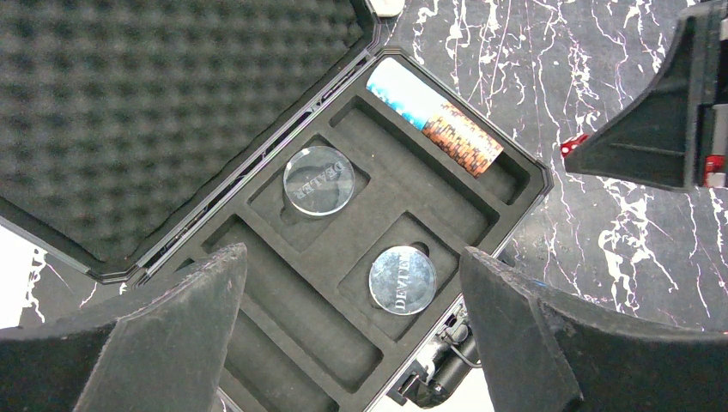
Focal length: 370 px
camera distance: the point at <673, 292> less than the point at <143, 247>?
a) No
b) Yes
a) No
checking depth order, the point at <239, 147> or the point at <28, 133> nearer the camera?
a) the point at <28, 133>
b) the point at <239, 147>
a) the point at <28, 133>
So how far away from us is the point at <158, 98> in this picture?
a) 28.5cm
b) 40.6cm
a) 28.5cm
If I'm looking through this camera, how far away is the point at <388, 259>?
a) 15.5cm
b) 64.5cm
c) 31.6cm
c) 31.6cm
Need depth of the point at <24, 277> from the camera.
a) 20.3cm
b) 58.3cm
c) 12.0cm
d) 34.4cm
d) 34.4cm
